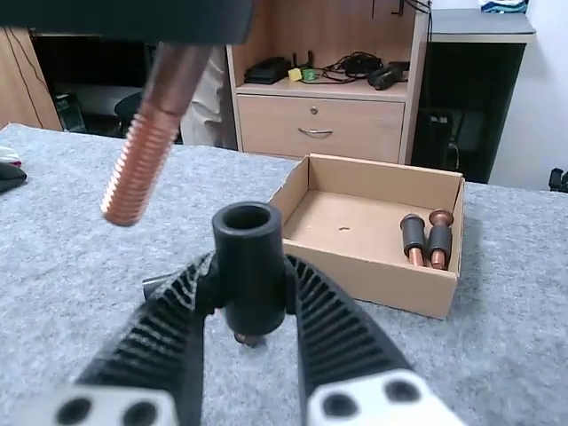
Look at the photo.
Quick one: depth of the spot at (440, 177)? Tell me briefly.
Roughly 37.9 cm.
Need depth of the spot at (517, 307) from the camera. Tell me briefly.
Its depth is about 28.3 cm.
Would you say the spot at (269, 15) sits under 100 cm away from the camera? Answer yes or no.
no
Compared with the spot at (561, 63), is the spot at (497, 166) closer to the camera? Answer yes or no.
no
